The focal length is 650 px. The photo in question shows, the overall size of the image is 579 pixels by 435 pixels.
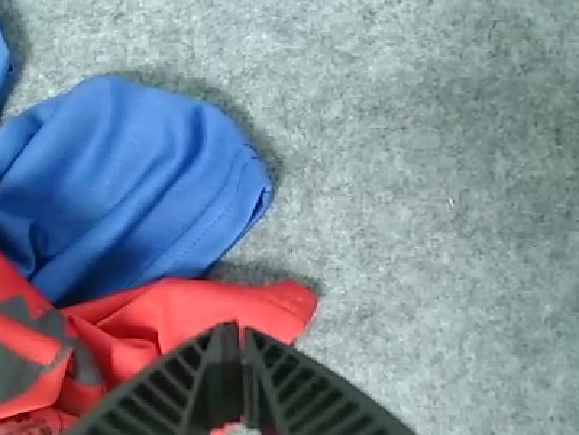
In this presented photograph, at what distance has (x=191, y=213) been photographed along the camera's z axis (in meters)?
0.260

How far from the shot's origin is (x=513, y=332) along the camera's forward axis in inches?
9.80

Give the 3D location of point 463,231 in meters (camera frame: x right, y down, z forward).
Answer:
(0.067, 0.005, 0.252)

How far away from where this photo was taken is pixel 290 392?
0.357ft

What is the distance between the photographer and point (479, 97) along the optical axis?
25.2 centimetres

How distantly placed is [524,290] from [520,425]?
0.167 feet

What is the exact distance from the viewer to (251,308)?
23.9 cm

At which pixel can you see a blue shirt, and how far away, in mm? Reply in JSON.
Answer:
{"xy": [110, 183], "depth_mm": 261}

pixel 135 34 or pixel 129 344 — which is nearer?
pixel 129 344

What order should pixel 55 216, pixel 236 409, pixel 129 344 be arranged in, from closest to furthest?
pixel 236 409, pixel 129 344, pixel 55 216

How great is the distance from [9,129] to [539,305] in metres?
0.218

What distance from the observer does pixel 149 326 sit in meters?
0.244

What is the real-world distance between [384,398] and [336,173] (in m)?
0.090

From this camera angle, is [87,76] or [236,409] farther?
[87,76]

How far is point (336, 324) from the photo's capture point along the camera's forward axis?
0.257m

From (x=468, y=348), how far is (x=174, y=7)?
0.179 metres

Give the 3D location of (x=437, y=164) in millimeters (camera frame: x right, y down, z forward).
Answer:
(57, -20, 254)

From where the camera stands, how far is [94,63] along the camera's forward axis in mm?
273
